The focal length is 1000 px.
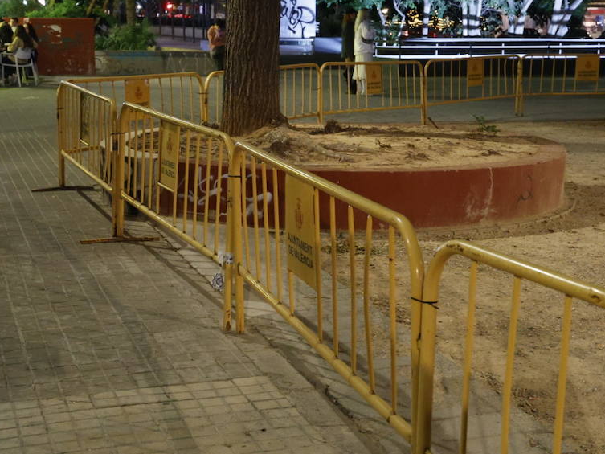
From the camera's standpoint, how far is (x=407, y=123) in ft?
54.1

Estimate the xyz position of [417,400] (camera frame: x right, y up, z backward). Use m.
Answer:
(0.40, -0.60, -3.50)

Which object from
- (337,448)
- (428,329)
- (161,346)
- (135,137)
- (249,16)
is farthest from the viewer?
(249,16)

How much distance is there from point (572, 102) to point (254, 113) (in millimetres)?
13058

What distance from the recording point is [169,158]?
23.3ft

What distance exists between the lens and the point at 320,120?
1539cm

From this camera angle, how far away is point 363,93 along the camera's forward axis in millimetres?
18533

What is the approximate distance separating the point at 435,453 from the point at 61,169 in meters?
6.88

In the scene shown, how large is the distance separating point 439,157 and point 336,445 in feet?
17.2

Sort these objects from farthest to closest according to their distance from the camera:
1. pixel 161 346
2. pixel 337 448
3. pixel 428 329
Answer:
pixel 161 346 → pixel 337 448 → pixel 428 329

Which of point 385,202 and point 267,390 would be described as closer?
point 267,390

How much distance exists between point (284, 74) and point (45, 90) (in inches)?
212

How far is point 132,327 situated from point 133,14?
35504 mm

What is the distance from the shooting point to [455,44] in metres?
30.6

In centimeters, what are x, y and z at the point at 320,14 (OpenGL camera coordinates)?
(107, 1282, -5967)

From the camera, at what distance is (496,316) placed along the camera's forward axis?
6170 millimetres

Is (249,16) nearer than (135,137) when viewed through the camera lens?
No

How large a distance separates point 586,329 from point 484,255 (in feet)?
9.61

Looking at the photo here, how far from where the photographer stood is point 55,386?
4.89 metres

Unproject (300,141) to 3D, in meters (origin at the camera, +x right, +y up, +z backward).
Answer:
(-0.01, 0.80, -9.30)

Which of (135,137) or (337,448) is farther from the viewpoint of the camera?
(135,137)

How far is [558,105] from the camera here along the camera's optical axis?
67.3ft

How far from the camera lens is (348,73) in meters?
18.8
